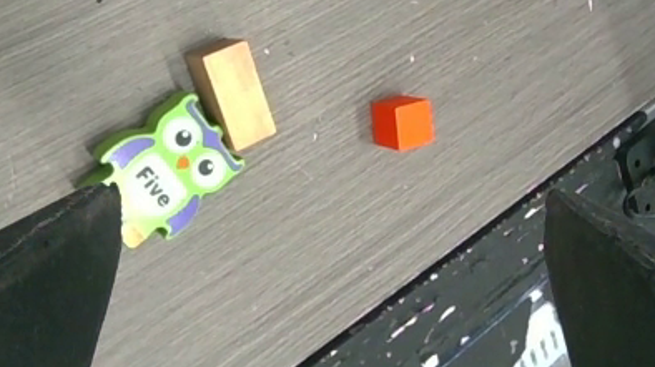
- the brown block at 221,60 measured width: 28 mm.
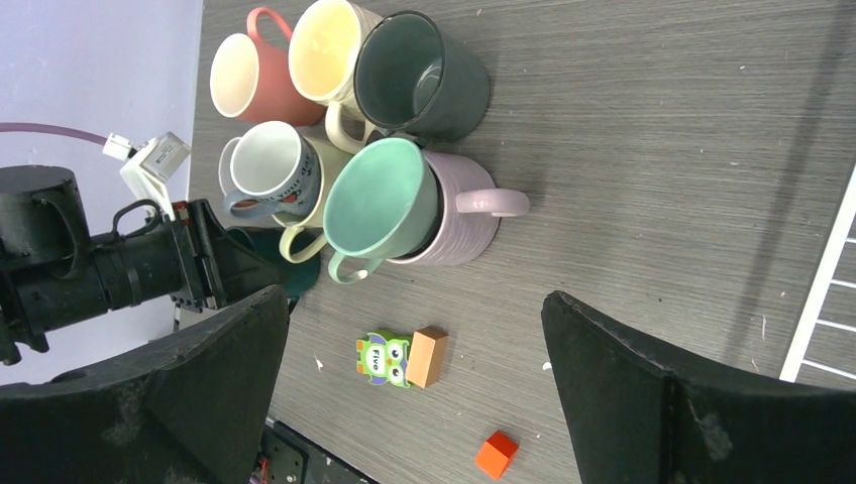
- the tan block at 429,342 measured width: 33 mm.
